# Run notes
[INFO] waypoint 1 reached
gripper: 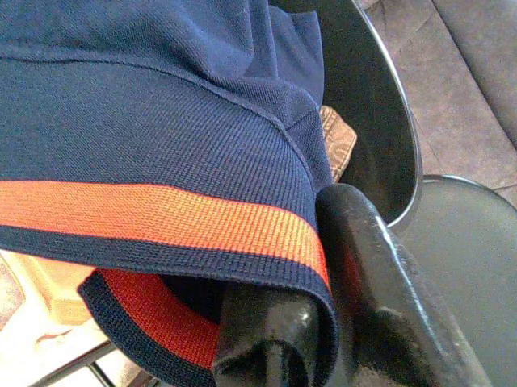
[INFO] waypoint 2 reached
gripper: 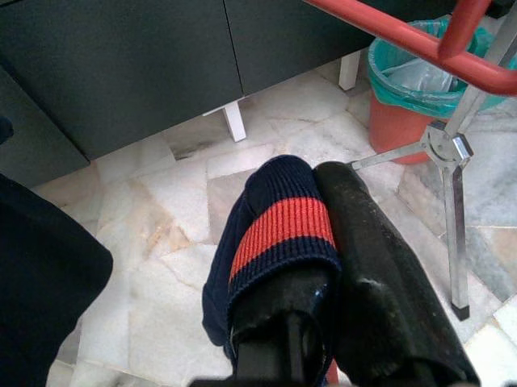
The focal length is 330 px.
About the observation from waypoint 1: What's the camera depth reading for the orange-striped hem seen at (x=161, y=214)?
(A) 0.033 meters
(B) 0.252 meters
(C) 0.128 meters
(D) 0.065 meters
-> D
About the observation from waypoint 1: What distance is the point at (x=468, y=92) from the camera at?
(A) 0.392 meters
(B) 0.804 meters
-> B
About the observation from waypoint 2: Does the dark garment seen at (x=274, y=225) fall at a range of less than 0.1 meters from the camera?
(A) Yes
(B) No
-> A
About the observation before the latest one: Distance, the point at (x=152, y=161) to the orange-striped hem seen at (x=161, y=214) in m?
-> 0.016 meters.
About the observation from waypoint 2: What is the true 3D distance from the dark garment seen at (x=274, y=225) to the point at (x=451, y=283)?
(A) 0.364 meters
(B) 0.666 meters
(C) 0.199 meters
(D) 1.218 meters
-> B
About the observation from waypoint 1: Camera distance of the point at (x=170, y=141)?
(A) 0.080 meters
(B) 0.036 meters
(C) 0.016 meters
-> A
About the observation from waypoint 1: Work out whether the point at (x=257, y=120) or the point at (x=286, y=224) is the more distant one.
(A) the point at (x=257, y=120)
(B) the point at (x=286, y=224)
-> A
